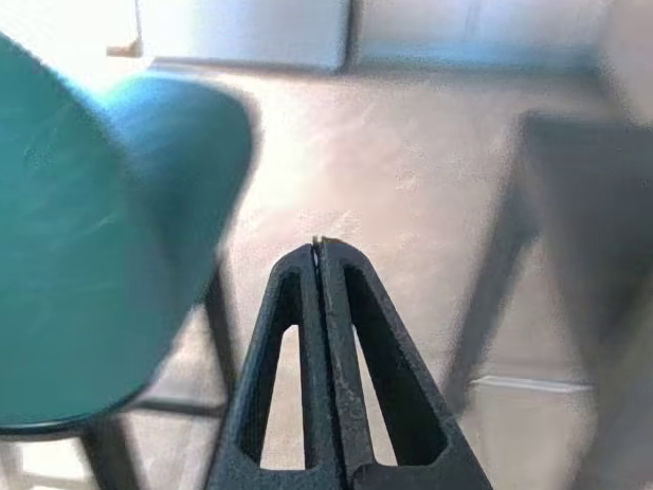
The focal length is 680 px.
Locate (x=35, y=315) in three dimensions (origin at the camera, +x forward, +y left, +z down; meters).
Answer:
(0.343, 0.153, 0.037)

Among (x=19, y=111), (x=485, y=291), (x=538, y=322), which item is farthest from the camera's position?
(x=538, y=322)

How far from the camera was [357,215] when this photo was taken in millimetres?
1672

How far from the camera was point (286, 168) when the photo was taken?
5.951 feet

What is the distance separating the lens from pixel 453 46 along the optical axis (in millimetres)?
2284

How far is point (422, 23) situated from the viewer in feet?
7.363

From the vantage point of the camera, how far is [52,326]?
35.5 centimetres

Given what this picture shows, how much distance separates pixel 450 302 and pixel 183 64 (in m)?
1.252

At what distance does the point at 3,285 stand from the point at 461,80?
210.3 centimetres

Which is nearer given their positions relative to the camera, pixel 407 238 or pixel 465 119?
pixel 407 238

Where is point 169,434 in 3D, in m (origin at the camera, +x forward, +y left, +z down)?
(1.103, 0.262, 0.316)

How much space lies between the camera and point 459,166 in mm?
1873

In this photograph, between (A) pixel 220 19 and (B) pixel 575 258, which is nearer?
(B) pixel 575 258

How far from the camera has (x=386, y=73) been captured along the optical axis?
228.1 centimetres

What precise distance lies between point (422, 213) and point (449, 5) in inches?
33.72

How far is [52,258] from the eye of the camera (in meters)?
0.323

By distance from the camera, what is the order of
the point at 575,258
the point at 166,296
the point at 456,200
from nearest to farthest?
the point at 166,296
the point at 575,258
the point at 456,200

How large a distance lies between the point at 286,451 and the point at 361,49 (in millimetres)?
1557

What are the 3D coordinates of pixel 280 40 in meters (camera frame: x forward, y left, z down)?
(2.166, 0.147, -0.636)

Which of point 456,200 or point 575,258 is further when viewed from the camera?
point 456,200

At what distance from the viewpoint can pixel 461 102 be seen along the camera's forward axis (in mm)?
2151

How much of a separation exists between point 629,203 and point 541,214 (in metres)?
0.079

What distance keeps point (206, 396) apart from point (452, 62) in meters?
1.545
